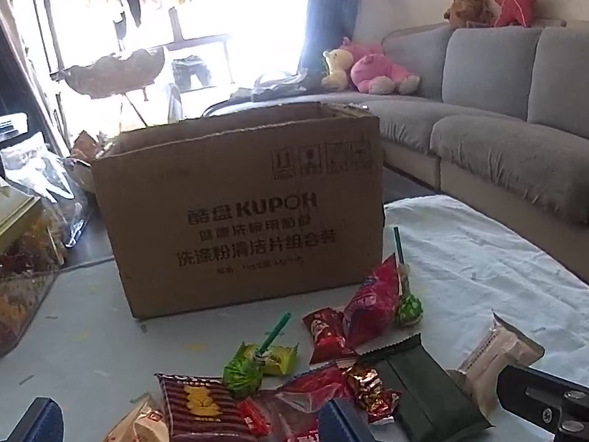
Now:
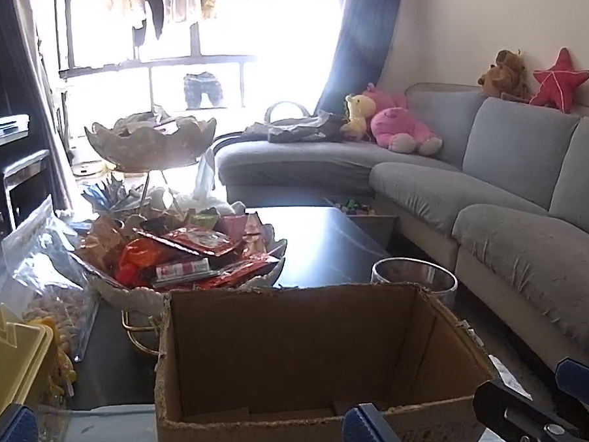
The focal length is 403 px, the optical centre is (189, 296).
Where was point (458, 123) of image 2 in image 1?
[431, 58]
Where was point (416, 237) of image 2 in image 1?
[401, 163]
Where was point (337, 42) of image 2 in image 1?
[307, 6]
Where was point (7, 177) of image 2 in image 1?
hidden
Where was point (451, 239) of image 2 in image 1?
[431, 154]
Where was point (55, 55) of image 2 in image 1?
[44, 60]
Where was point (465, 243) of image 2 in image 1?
[443, 153]
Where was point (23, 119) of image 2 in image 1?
[21, 117]
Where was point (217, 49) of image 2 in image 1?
[197, 32]
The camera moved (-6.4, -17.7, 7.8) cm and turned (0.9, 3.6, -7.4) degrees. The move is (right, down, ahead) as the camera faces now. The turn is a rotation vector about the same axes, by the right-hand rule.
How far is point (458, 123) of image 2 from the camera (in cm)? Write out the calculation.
Same point in image 1: (431, 58)
Lens distortion: too large to triangulate
Depth by eye ≈ 171.3 cm
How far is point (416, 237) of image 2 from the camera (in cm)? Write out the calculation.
Same point in image 1: (401, 163)
Lens distortion: too large to triangulate
Depth by eye ≈ 143.7 cm
